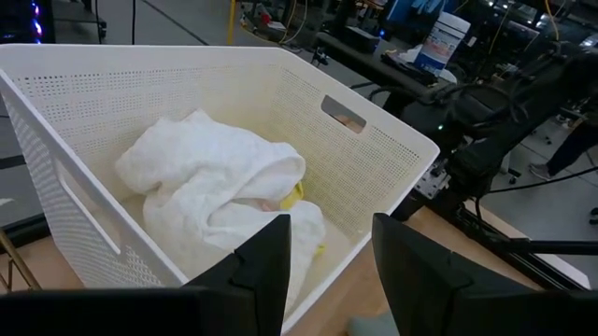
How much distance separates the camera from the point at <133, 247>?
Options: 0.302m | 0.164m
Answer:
0.164m
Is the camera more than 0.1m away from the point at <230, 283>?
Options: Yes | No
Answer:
No
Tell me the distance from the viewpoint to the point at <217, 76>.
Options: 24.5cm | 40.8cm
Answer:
40.8cm
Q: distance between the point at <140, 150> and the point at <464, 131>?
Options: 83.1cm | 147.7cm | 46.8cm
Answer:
46.8cm
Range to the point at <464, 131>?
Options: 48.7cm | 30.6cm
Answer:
48.7cm
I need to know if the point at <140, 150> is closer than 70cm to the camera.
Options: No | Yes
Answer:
Yes
